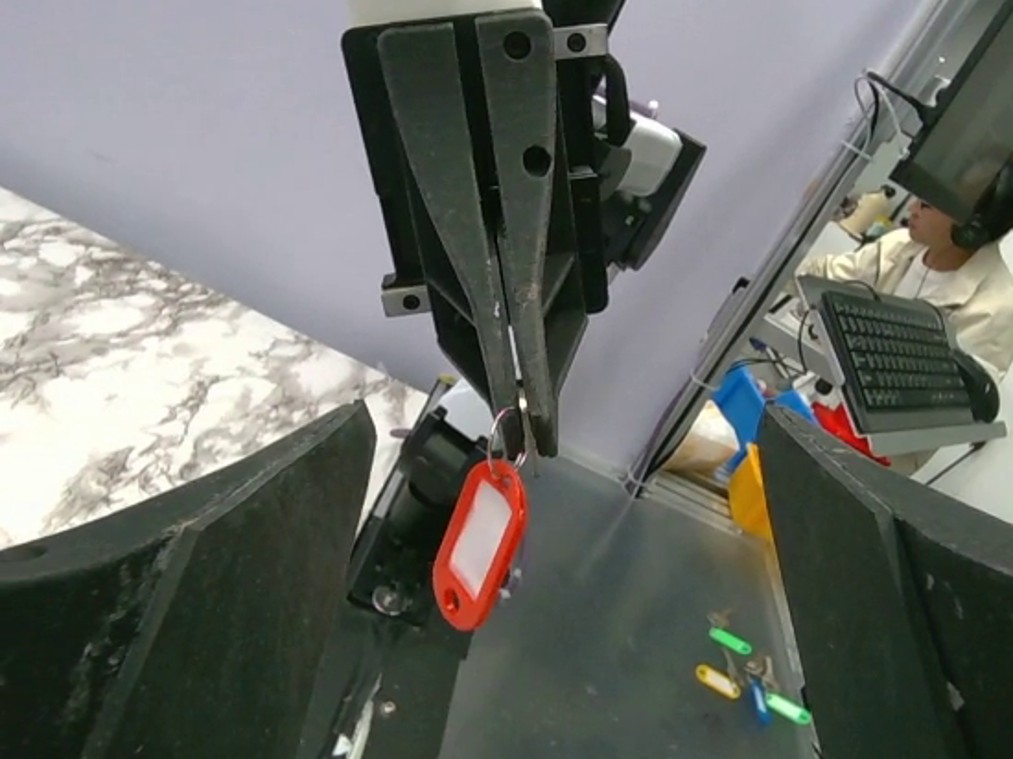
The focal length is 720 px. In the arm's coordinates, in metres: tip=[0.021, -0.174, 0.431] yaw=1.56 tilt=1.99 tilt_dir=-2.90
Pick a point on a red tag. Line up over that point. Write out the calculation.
Red tag: at (481, 542)
Where the gripper would land: below the image
Offset right in the image: about 0.001 m
Offset up in the image: about 0.015 m
Image right, in the arm's axes = (cos(yaw), sin(yaw)) = (cos(1.56), sin(1.56)) = (0.011, 1.000)
Image up, in the arm's axes = (-sin(yaw), cos(yaw)) = (-1.000, 0.011)
Move = offset right * image right + offset up * image up = 0.001 * (0.011, 1.000) + 0.015 * (-1.000, 0.011) = (-0.015, 0.001) m
Target = tip + move = (0.021, -0.174) + (-0.015, 0.001) = (0.006, -0.173) m
Length of the move = sqrt((-0.015)^2 + 0.001^2) = 0.015 m
Lined up before moving (within 0.02 m)? 0.015 < 0.02, so yes
